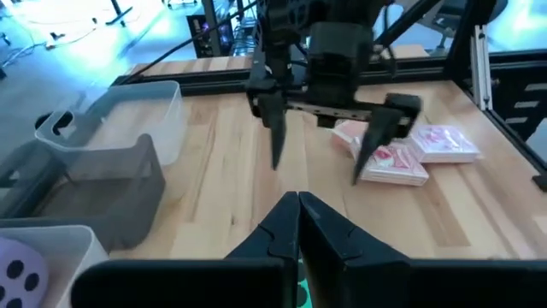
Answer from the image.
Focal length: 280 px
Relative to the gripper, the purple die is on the left.
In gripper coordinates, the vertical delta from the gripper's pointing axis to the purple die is 0.147 m down.
